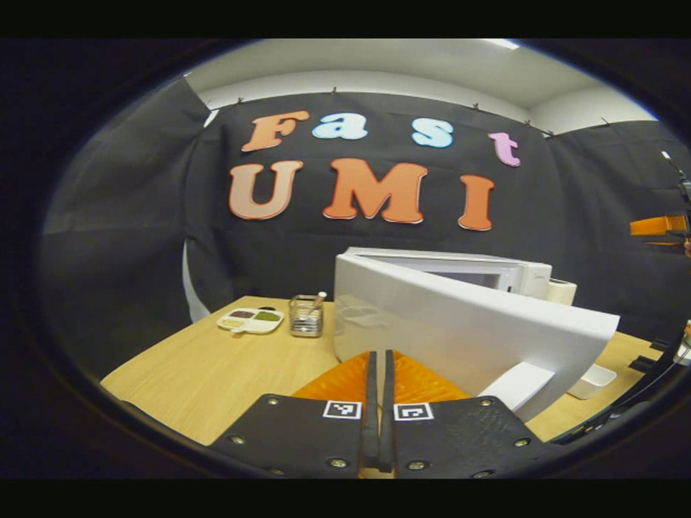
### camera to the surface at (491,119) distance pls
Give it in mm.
722 millimetres.

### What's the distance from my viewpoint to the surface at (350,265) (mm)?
336 millimetres.

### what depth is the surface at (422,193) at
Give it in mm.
801 millimetres.

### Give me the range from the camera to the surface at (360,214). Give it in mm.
840 millimetres.

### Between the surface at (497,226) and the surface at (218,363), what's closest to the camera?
The surface at (218,363).

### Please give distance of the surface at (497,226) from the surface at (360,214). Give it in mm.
533 millimetres.

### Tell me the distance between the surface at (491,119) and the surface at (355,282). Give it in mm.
1094 millimetres.

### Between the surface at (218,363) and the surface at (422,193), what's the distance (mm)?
862 millimetres.

